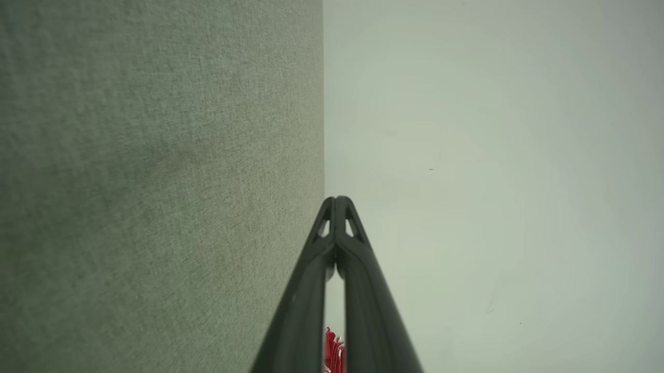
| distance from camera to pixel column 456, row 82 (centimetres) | 43 |
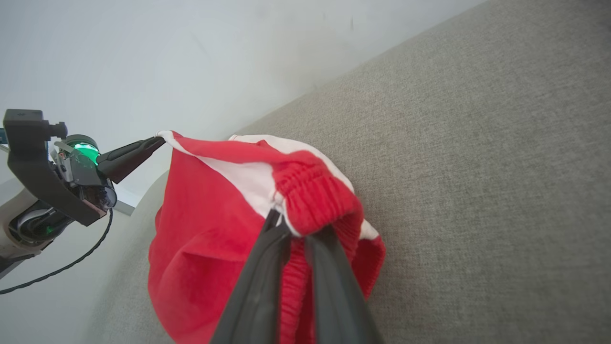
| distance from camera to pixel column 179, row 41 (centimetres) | 44 |
